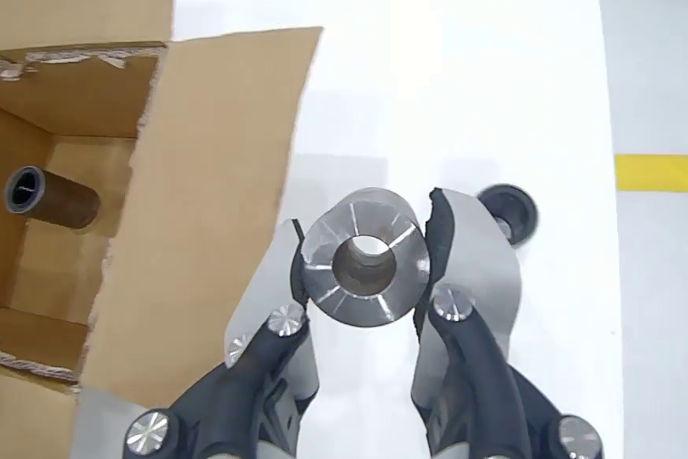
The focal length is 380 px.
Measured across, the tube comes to 2 inches.
